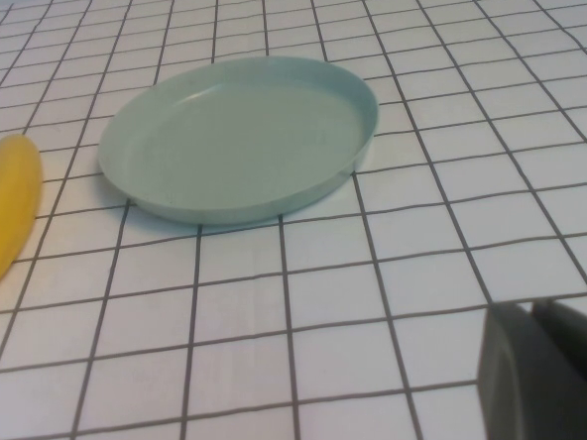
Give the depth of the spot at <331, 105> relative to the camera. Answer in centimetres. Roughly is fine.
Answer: around 44 centimetres
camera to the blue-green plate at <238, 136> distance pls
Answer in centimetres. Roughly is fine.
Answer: around 43 centimetres
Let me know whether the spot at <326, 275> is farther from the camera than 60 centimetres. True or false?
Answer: false
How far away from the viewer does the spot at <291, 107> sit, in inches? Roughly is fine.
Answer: around 17 inches
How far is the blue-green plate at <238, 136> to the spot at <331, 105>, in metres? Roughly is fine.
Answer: around 0.07 metres
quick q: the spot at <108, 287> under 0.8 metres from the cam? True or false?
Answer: true
